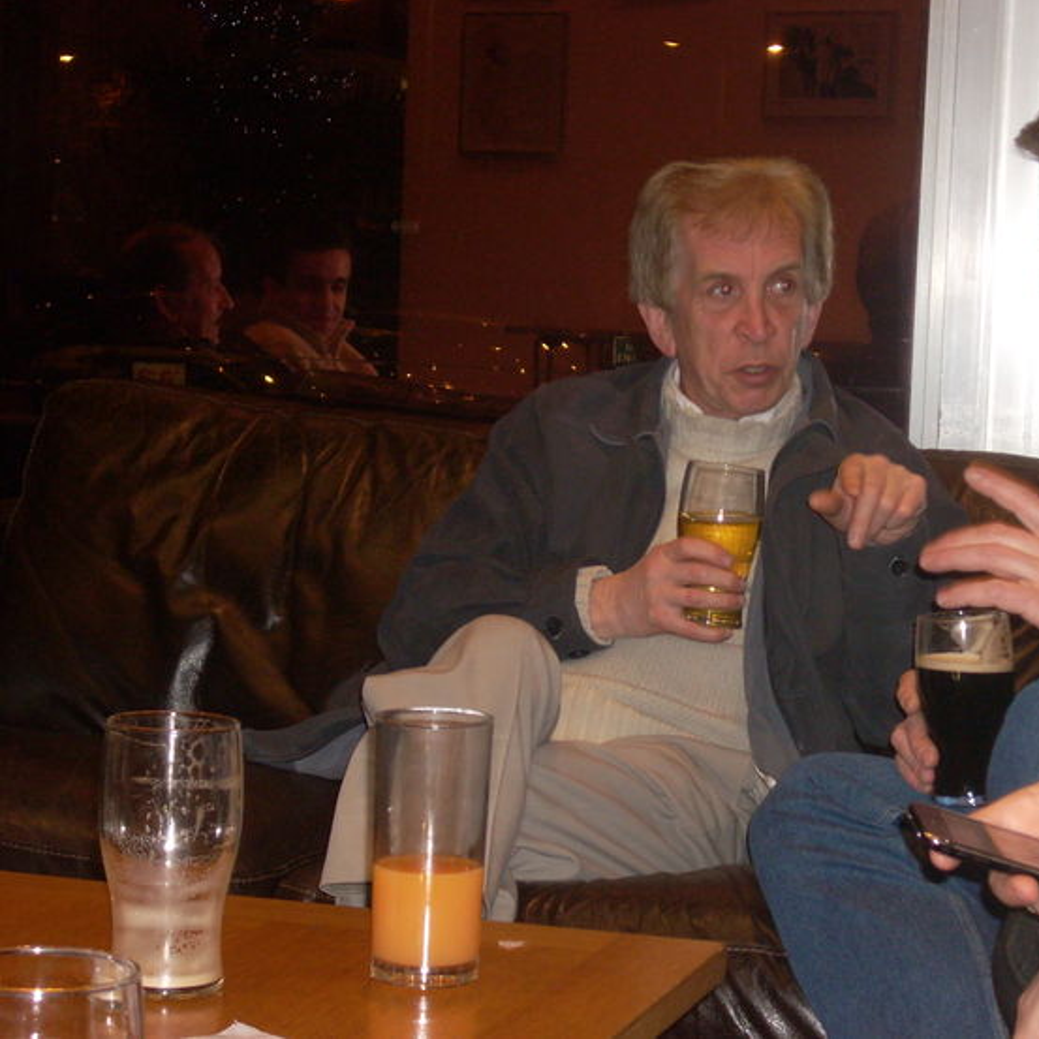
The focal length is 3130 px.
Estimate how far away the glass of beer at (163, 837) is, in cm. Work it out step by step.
Edges: (178, 711), (159, 997)
True size ≈ 16.6 cm
Size in pixels = √((178 − 159)² + (997 − 711)²) = 287 px
Distance = focal length × true size / size in pixels = 3130 × 16.6 / 287 = 181.0 cm
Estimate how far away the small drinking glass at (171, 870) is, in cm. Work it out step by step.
Edges: (179, 711), (159, 997)
True size ≈ 16.6 cm
Size in pixels = √((179 − 159)² + (997 − 711)²) = 287 px
Distance = focal length × true size / size in pixels = 3130 × 16.6 / 287 = 181.0 cm
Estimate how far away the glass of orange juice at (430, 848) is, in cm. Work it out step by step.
Edges: (434, 706), (425, 989)
True size ≈ 16.9 cm
Size in pixels = √((434 − 425)² + (989 − 706)²) = 283 px
Distance = focal length × true size / size in pixels = 3130 × 16.9 / 283 = 186.9 cm
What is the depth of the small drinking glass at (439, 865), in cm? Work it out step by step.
Edges: (434, 707), (425, 989)
True size ≈ 16.8 cm
Size in pixels = √((434 − 425)² + (989 − 707)²) = 282 px
Distance = focal length × true size / size in pixels = 3130 × 16.8 / 282 = 186.5 cm
